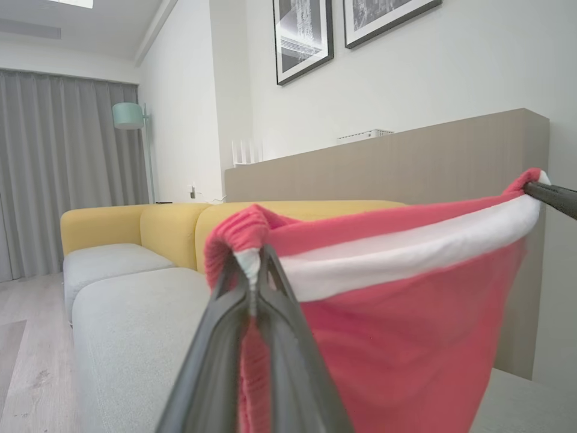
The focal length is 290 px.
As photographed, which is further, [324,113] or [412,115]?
[324,113]

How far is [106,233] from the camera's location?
90.41 inches

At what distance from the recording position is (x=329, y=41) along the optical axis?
4.841 feet

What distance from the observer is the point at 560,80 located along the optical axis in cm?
89.4

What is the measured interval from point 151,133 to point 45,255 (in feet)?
5.487

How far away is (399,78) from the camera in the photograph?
1256 mm

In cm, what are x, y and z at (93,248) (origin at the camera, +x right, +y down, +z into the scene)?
(-148.0, 24.2, 204.9)

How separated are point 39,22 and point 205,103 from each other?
1.951 m

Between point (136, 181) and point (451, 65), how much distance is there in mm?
3170

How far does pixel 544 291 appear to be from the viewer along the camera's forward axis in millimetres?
950

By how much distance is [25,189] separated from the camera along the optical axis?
256.3 centimetres

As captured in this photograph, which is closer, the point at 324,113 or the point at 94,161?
the point at 324,113

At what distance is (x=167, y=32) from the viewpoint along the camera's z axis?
2.404 meters

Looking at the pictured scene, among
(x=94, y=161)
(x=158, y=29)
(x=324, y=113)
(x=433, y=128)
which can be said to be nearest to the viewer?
(x=433, y=128)

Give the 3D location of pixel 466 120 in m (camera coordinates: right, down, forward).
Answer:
(0.475, -0.258, 0.856)

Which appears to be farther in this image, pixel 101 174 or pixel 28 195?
pixel 101 174

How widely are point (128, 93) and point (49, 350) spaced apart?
9.628ft

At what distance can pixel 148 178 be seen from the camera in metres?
3.227

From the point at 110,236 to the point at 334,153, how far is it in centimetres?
206.1

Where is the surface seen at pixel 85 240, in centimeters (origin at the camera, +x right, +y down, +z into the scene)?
(-167.4, 19.8, 221.4)

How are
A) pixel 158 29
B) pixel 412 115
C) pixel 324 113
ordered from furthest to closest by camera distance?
pixel 158 29 → pixel 324 113 → pixel 412 115

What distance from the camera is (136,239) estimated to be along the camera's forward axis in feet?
7.956

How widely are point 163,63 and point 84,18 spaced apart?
814mm
